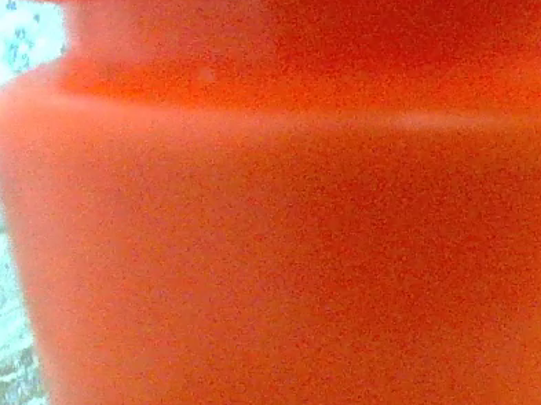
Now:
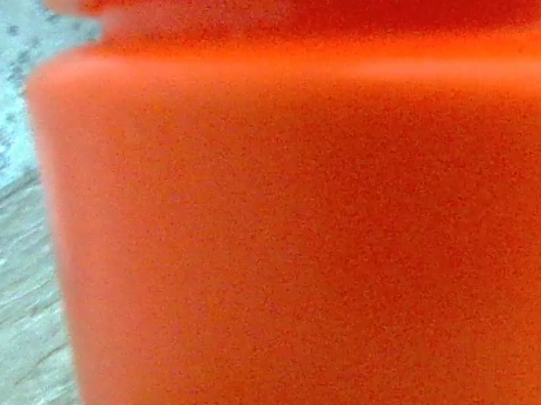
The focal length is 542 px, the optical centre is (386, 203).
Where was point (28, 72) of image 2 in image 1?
out of view
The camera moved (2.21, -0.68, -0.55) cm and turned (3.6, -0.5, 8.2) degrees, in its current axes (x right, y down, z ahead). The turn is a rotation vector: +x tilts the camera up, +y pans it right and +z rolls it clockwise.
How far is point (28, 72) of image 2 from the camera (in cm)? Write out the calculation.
In image 1: out of view, so can't triangulate
Depth ≈ 56.5 cm
